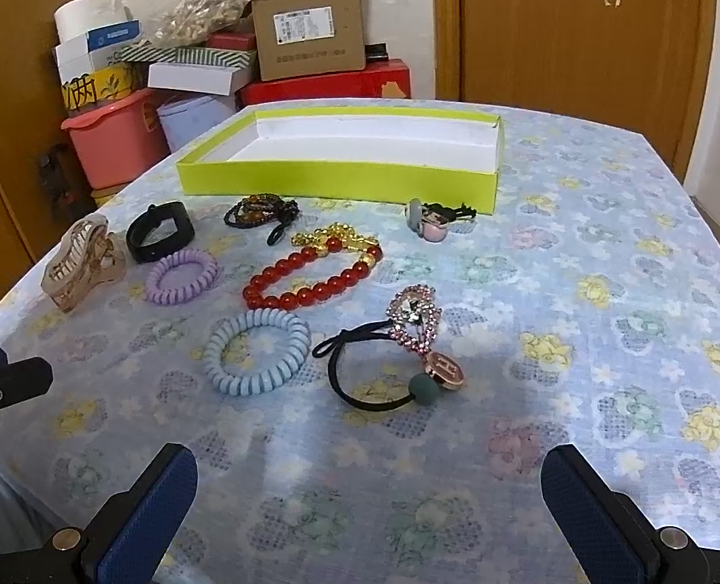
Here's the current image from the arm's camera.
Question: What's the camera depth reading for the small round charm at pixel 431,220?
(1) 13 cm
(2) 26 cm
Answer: 2

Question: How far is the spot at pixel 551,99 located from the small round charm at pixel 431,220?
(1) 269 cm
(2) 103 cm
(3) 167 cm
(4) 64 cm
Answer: 2

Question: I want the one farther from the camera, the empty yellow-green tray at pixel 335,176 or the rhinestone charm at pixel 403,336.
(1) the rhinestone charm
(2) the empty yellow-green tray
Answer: 2

